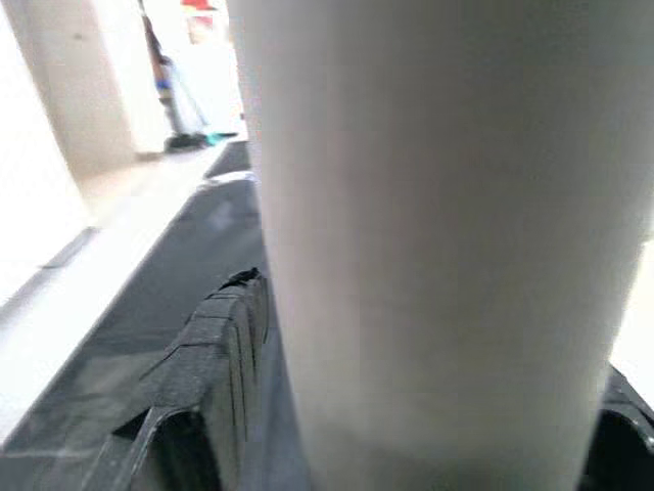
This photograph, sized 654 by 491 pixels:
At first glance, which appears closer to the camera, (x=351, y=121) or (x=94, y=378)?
(x=351, y=121)

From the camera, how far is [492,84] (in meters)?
0.040

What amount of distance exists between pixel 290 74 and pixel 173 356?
49 mm

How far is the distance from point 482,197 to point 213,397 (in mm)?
48

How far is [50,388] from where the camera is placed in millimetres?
289

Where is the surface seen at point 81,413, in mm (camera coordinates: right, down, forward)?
(-166, 117, 275)

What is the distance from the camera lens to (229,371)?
6.8 centimetres

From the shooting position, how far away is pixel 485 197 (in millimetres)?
43

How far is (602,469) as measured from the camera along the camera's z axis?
61 millimetres

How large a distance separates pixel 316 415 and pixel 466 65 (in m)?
0.050

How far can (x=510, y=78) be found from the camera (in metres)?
0.040

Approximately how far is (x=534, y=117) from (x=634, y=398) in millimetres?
48

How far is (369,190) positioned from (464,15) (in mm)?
19

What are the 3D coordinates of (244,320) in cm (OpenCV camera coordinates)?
(-1.7, 1.6, 8.1)

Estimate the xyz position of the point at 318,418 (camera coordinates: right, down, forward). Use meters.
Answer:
(-0.002, 0.026, 0.061)

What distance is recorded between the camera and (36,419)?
0.264m

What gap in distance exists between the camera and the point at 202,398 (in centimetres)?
6.0

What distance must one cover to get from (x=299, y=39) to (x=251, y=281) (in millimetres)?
61

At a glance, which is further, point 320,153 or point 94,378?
point 94,378

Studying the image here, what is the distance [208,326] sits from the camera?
7.3 cm
